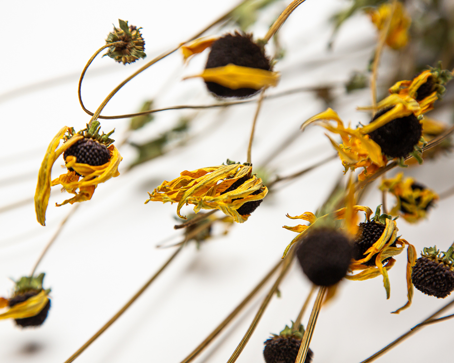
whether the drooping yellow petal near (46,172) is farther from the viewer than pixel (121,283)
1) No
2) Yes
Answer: 1
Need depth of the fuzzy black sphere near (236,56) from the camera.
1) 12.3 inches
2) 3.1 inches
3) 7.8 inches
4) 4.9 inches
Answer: 4
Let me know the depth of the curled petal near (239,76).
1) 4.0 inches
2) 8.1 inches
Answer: 1
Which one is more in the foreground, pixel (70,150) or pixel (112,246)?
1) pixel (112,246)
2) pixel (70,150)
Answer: 2
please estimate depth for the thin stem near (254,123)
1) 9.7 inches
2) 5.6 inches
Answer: 2
